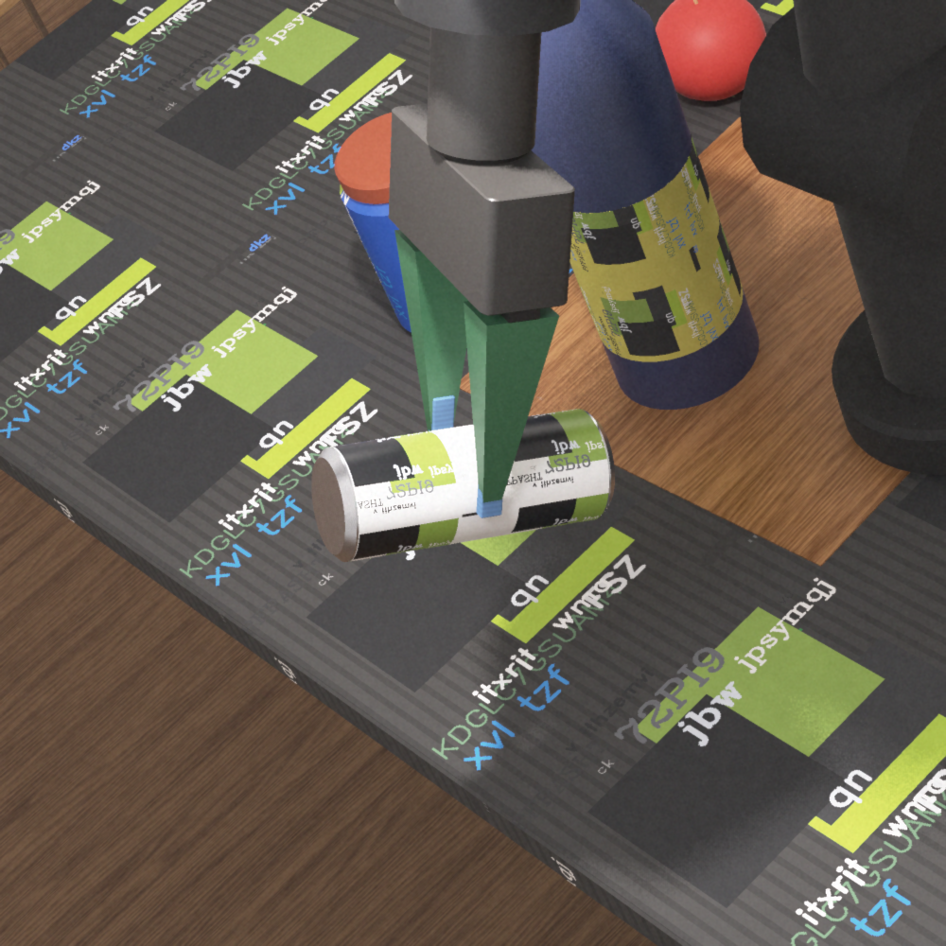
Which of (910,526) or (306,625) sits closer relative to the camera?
(910,526)

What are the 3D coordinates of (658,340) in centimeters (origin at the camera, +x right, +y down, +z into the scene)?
(10.6, -7.6, 142.1)

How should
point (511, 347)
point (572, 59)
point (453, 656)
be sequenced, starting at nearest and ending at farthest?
point (511, 347), point (572, 59), point (453, 656)

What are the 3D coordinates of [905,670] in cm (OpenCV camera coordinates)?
(22.1, 10.1, 127.5)

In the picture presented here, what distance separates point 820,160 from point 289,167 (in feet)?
1.972

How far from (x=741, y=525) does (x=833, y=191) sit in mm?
216

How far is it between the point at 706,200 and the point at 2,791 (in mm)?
1532

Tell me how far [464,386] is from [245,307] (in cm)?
20.2

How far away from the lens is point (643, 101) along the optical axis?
1.319 m

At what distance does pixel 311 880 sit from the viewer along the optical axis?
97.21 inches

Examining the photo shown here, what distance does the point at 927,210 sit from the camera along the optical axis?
1.221 m

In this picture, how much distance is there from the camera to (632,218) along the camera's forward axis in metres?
1.358

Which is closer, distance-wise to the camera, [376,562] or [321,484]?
[321,484]

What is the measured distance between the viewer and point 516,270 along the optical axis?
1049mm

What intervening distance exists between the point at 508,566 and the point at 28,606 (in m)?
1.565

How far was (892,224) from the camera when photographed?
1.235 m

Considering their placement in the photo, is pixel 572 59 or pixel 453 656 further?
pixel 453 656

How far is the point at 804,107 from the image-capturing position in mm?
1238

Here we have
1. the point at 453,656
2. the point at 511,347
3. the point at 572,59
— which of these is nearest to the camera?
the point at 511,347

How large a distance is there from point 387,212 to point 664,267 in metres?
0.198

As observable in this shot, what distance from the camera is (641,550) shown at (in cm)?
139.3

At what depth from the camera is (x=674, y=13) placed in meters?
1.618

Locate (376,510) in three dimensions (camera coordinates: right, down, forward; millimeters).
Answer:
(-43, 17, 1118)
